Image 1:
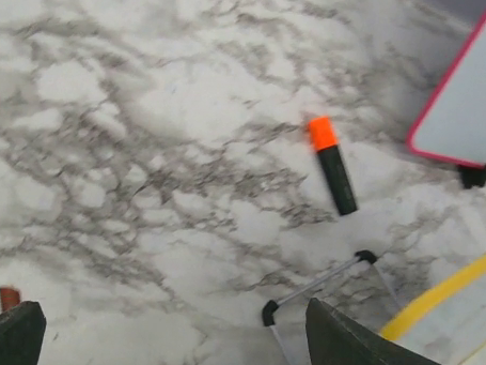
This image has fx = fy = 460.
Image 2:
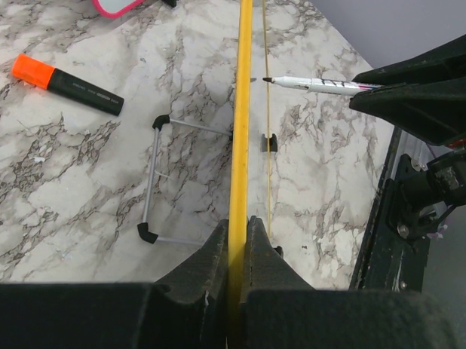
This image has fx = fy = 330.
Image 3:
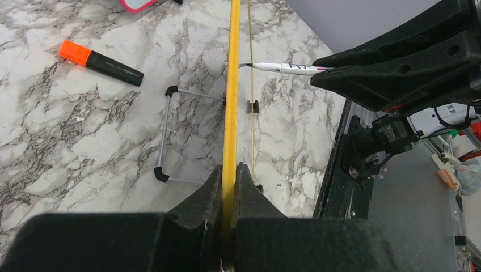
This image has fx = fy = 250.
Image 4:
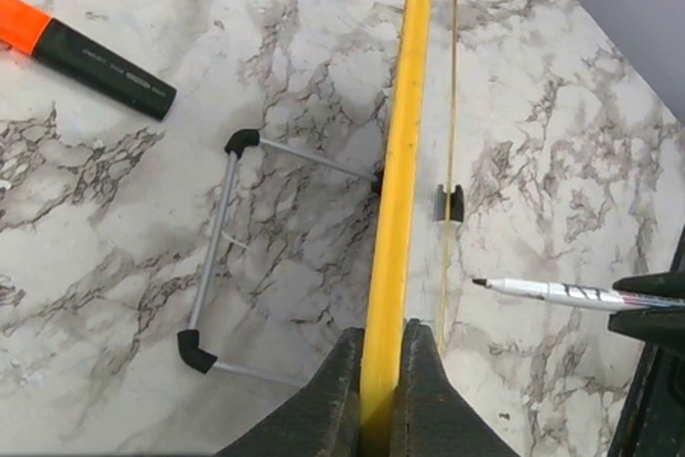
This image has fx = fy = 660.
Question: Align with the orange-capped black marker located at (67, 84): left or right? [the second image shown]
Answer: left

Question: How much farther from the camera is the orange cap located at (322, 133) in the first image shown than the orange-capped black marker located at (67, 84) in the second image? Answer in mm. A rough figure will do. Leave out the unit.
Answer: 147

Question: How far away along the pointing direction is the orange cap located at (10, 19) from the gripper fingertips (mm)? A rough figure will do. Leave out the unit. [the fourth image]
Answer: 233

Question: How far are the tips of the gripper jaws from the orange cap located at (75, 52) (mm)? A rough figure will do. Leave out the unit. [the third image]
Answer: 305

